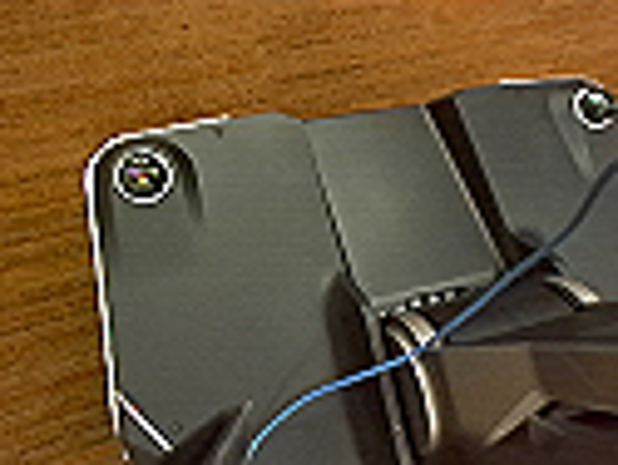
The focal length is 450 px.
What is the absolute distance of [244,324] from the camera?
418 millimetres

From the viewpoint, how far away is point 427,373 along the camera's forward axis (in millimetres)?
333

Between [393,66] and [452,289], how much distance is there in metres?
0.511

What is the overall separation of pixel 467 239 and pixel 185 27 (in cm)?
58.9

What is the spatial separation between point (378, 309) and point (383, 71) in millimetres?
536

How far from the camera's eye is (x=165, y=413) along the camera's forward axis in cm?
38.9

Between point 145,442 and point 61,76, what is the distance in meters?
0.606

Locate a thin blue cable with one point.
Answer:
(393, 363)

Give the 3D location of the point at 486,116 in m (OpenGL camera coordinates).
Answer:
(0.217, 0.142, -0.546)

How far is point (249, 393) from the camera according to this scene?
40.0 cm

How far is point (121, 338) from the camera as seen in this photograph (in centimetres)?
40.0

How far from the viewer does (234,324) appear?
417 mm

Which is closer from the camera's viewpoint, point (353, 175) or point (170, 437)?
point (170, 437)

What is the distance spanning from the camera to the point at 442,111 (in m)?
0.563

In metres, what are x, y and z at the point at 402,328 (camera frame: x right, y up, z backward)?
(0.077, -0.079, -0.366)

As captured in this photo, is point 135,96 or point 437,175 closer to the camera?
point 437,175

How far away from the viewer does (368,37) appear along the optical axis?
83.2 cm

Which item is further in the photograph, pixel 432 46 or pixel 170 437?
pixel 432 46
